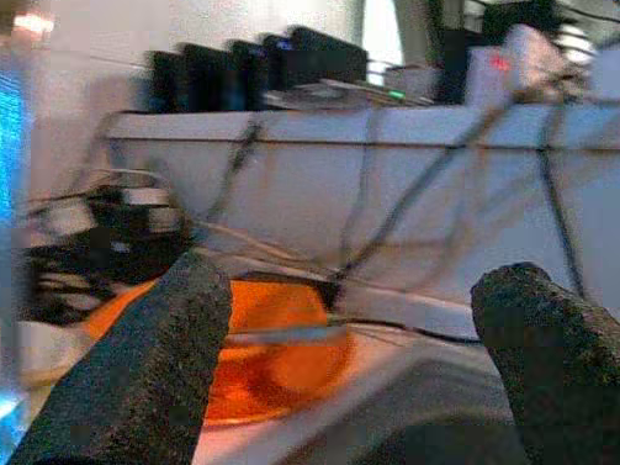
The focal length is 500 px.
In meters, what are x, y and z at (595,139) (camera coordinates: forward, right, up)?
(0.364, 0.215, 0.070)

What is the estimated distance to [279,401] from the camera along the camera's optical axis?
35.5cm

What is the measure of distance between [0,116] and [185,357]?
0.097 m

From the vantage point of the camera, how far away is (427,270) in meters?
0.490

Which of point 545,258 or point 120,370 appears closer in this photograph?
point 120,370

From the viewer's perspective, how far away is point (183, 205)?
0.733 meters

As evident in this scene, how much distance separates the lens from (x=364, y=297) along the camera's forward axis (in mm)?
532

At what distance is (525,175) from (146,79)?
67.5cm

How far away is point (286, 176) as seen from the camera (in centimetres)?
59.4

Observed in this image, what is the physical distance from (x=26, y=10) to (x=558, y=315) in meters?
0.143

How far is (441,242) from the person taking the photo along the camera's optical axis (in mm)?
470

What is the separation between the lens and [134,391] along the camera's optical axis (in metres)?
0.063

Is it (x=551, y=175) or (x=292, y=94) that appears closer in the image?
(x=551, y=175)

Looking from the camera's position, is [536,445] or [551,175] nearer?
[536,445]

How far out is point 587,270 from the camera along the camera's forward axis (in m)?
0.390

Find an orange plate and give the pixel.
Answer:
[264,350]

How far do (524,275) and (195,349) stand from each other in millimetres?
61

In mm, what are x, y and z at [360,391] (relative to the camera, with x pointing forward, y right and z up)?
(384, 40, -125)
